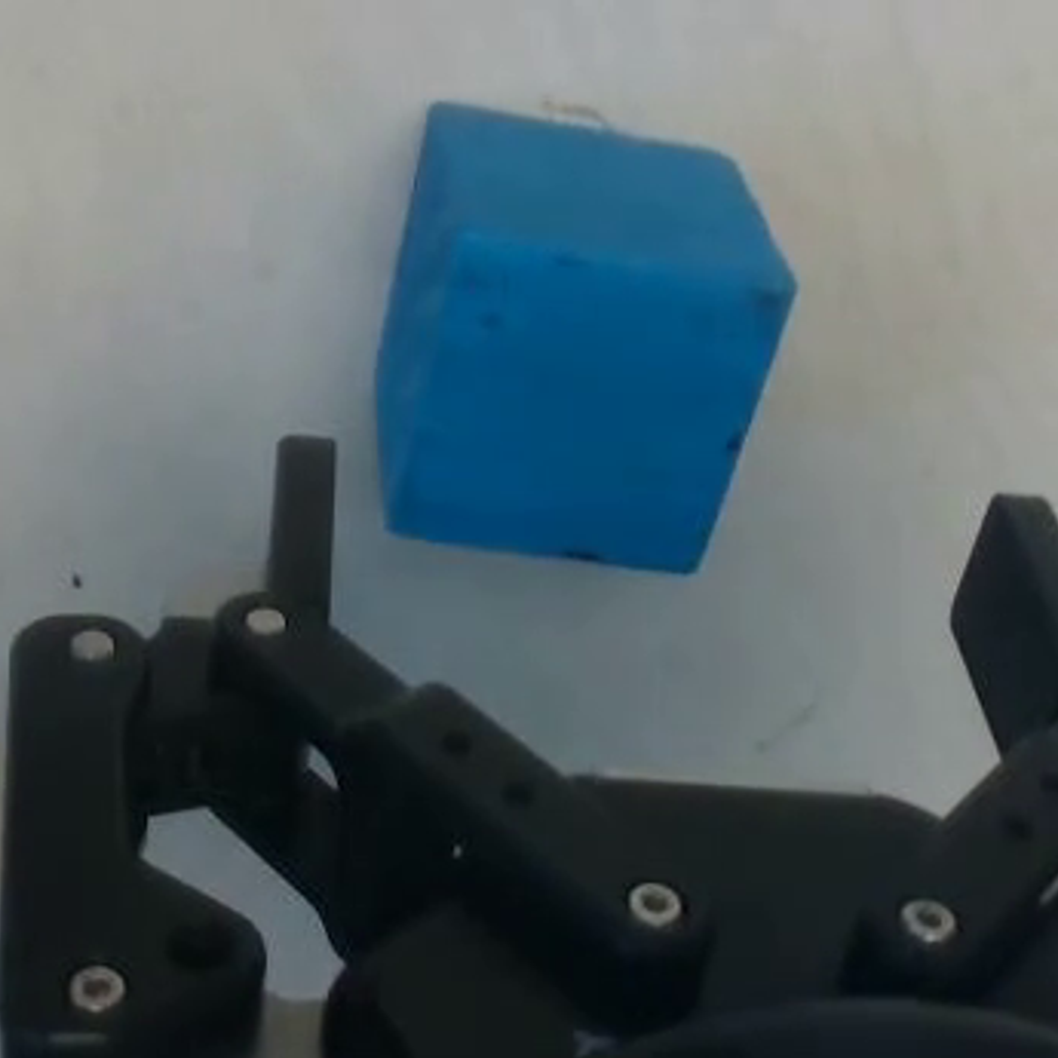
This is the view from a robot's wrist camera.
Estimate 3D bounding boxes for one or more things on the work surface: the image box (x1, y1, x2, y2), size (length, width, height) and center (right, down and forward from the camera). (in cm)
blue cube: [377, 104, 794, 570]; [5.0, 4.9, 5.1]; [0.4, -3.1, 29.4] cm

